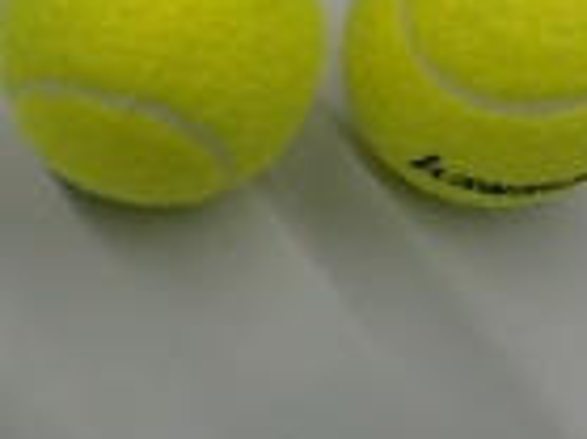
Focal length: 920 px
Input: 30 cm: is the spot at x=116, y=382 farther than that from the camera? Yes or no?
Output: no
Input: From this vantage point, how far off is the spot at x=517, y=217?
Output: 22.7 cm
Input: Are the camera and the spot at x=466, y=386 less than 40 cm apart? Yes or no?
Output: yes
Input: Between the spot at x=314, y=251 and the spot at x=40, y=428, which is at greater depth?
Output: the spot at x=314, y=251
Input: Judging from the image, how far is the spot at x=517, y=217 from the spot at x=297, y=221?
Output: 5.3 cm
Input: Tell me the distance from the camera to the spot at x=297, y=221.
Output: 21.2 cm
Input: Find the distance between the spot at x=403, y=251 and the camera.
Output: 21.4 cm
